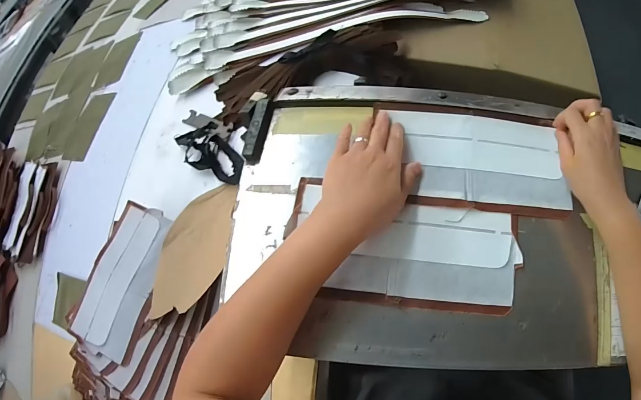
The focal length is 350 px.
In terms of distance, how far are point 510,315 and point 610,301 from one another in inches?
4.83

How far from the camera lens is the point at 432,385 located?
409 millimetres

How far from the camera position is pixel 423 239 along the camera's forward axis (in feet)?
1.084

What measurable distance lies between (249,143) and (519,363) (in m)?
0.374

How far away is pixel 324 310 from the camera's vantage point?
32.8 centimetres

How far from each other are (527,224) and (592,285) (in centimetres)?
10.0

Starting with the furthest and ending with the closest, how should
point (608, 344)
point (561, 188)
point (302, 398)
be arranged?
point (302, 398) → point (561, 188) → point (608, 344)

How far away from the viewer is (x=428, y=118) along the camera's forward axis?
14.95 inches

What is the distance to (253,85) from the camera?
0.577 meters

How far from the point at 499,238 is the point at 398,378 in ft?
0.820

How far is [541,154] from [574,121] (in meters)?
0.067

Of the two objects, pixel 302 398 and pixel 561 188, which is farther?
pixel 302 398

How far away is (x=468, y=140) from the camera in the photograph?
36.1 centimetres

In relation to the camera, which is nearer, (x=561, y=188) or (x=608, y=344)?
(x=608, y=344)

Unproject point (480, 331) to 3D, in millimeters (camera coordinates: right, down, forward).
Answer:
(147, 121, 286)

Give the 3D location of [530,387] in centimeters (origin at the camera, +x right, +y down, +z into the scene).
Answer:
(29.3, 26.5, 38.3)

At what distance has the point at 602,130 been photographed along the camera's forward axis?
26.4 cm

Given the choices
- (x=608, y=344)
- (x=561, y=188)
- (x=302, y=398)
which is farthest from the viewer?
(x=302, y=398)

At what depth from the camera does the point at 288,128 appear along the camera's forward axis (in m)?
0.417

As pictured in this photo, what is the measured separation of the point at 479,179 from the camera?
344 millimetres

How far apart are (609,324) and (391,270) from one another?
0.245 meters

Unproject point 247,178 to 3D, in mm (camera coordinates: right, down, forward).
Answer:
(-85, -26, 402)
